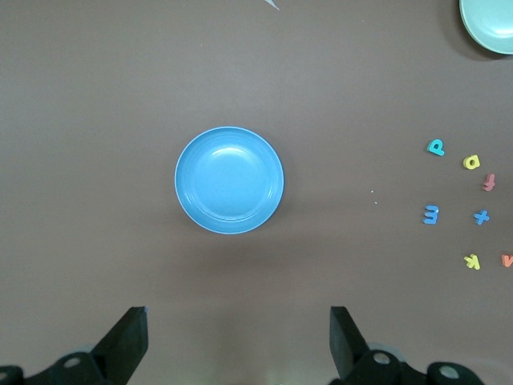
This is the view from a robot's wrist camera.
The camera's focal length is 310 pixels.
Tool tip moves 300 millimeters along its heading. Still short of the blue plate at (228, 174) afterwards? yes
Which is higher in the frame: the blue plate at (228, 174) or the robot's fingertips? the blue plate at (228, 174)
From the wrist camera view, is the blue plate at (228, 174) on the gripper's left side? yes
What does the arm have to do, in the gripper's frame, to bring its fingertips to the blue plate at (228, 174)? left by 47 millimeters, then up by 66 millimeters, then forward by 423 millimeters
